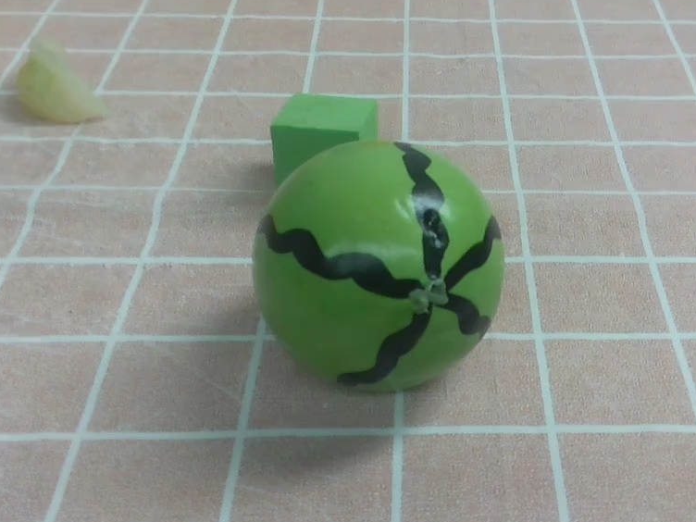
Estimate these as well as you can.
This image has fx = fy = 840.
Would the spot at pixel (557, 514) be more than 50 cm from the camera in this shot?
No
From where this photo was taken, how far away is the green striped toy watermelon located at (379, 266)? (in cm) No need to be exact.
About 23 cm
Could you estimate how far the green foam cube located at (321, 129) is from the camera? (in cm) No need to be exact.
About 32 cm
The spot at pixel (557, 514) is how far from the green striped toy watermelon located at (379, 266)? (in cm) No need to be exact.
About 9 cm
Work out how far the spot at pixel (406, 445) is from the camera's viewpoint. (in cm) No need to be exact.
About 26 cm
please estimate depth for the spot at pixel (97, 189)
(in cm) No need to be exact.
About 37 cm
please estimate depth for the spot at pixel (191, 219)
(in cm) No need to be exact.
About 35 cm
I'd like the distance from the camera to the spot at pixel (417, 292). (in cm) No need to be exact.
About 23 cm
